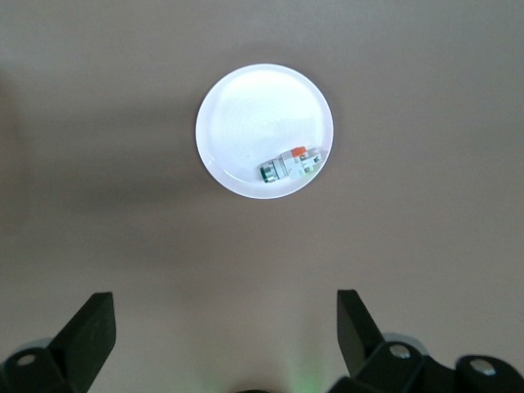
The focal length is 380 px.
width of the pink plate near x=239, y=130?
A. 69.0 cm B. 133.0 cm C. 18.6 cm D. 35.8 cm
-> C
the depth at the pink plate near x=239, y=130?
A. 105.8 cm B. 52.1 cm
-> B
